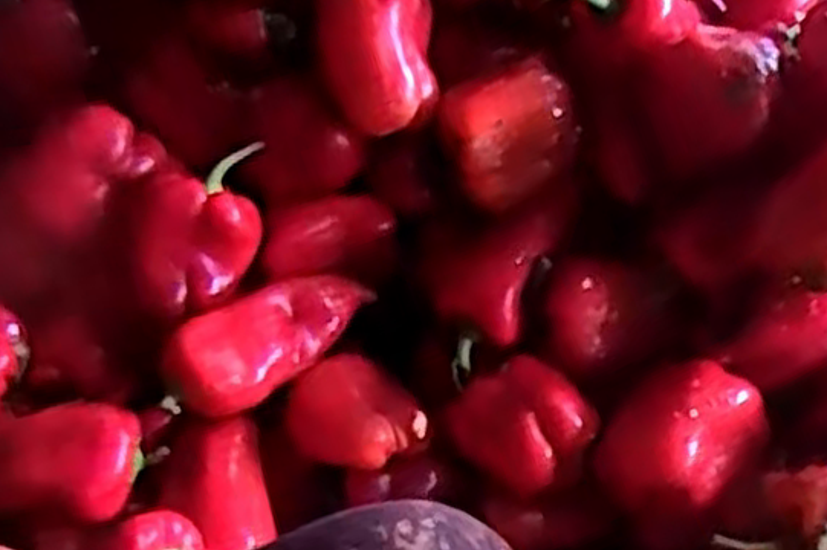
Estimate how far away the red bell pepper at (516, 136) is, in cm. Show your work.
Opposite edges: (444, 150), (572, 98)
Physical size ≈ 9.6 cm
Size in the image = √((572 − 444)² + (150 − 98)²) = 138 px
Focal length ≈ 1080 px
Distance = focal length × physical size ÷ size in the image = 1080 × 9.6 ÷ 138 = 75.1 cm
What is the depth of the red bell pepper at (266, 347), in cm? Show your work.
Opposite edges: (166, 385), (373, 295)
Physical size ≈ 16.0 cm
Size in the image = √((373 − 166)² + (385 − 295)²) = 226 px
Distance = focal length × physical size ÷ size in the image = 1080 × 16.0 ÷ 226 = 76.5 cm
